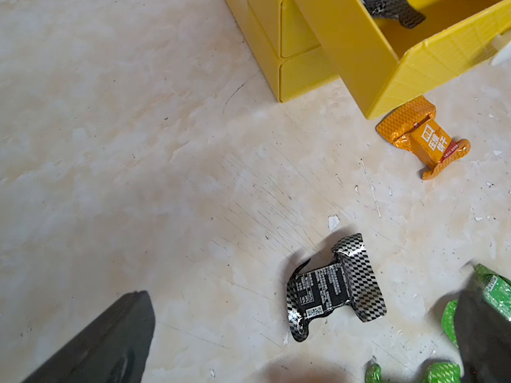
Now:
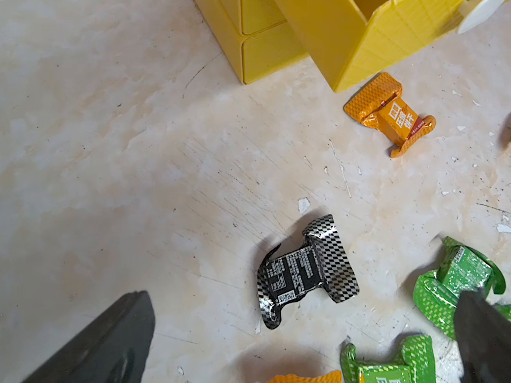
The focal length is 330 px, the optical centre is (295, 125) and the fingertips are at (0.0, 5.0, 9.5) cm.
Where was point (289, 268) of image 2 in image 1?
[318, 284]
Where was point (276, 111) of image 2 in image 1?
[310, 129]
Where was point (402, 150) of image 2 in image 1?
[435, 172]
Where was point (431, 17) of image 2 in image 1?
[464, 52]
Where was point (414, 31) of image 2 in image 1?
[446, 64]
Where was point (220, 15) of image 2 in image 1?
[260, 38]
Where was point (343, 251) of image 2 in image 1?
[371, 271]
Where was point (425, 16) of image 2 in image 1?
[457, 52]
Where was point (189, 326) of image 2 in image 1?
[222, 331]
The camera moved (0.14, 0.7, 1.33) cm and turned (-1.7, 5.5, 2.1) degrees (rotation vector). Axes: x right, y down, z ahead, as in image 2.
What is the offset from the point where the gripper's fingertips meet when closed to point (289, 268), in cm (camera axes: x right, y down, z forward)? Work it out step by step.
Same point in image 1: (318, 284)
Lens distortion: small
Corrected for the turn = (318, 284) rotated by (1.7, -5.5, -2.1) degrees = (292, 271)
Shift in x = 292 - 289 = 3 px, too small to triangulate
Estimated depth ≈ 26.9 cm
Right of the camera ≈ -0.5 cm
Down from the camera ≈ 11.0 cm
From the fingertips = (right, down, depth) - fingertips = (-0.5, 11.0, 26.9) - (0.0, 5.0, 9.5) = (-0.5, 6.0, 17.4) cm
Between the fingers? no
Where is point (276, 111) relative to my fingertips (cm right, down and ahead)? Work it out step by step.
Same point in image 1: (310, 129)
Lens distortion: small
Corrected for the turn = (310, 129) rotated by (1.7, -5.5, -2.1) degrees = (278, 119)
Shift in y = 119 - 111 = 8 px, too small to triangulate
Estimated depth ≈ 34.5 cm
Right of the camera ≈ -2.0 cm
Down from the camera ≈ -1.3 cm
From the fingertips = (right, down, depth) - fingertips = (-2.0, -1.3, 34.5) - (0.0, 5.0, 9.5) = (-2.0, -6.3, 25.0) cm
Between the fingers? no
